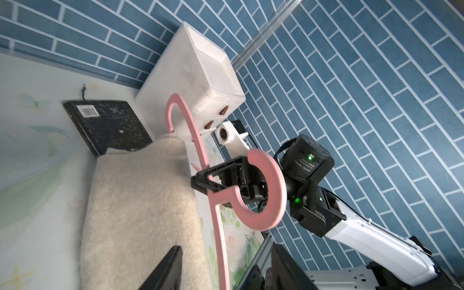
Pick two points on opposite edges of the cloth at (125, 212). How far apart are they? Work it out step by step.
Real size: about 19.9 cm
Edges: (86, 212), (197, 212)
Size in pixels = 197 - 86 = 111 px
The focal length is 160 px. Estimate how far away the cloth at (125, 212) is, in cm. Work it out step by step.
Distance = focal length * real size / size in pixels = 160 * 19.9 / 111 = 28.7 cm
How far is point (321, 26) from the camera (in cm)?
60.9
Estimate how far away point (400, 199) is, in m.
0.529
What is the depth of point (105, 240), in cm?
27.2
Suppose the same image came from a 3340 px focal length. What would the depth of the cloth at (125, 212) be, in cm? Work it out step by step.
Distance = focal length * real size / size in pixels = 3340 * 19.9 / 111 = 598.8 cm
